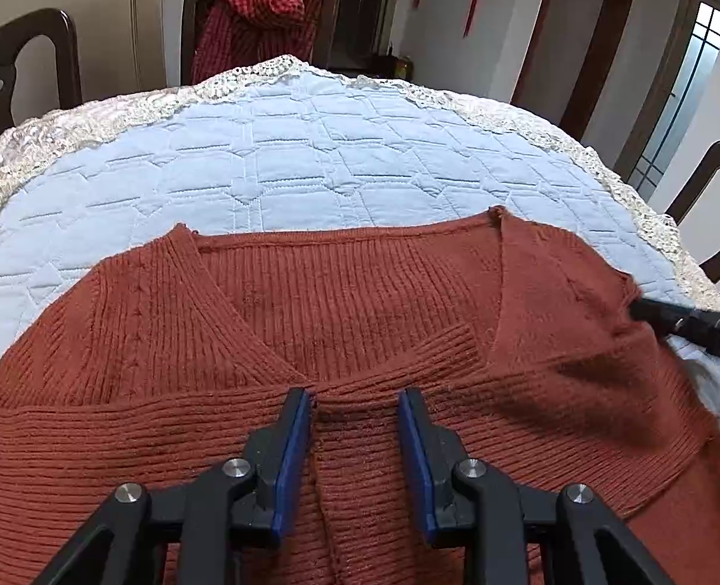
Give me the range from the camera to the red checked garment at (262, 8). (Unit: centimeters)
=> 59.5
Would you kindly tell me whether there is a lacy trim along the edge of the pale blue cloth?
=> Yes, there is.
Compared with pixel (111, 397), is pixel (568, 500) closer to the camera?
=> yep
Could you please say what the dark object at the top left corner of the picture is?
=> It is the back of a dark chair.
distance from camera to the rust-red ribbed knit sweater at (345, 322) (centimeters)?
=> 15.4
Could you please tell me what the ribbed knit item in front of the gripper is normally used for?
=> Being worn as clothing.
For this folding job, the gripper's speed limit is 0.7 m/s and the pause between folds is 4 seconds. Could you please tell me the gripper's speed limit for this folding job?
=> The gripper's speed limit is 0.7 m/s.
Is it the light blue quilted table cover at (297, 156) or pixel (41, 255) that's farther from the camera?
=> light blue quilted table cover at (297, 156)
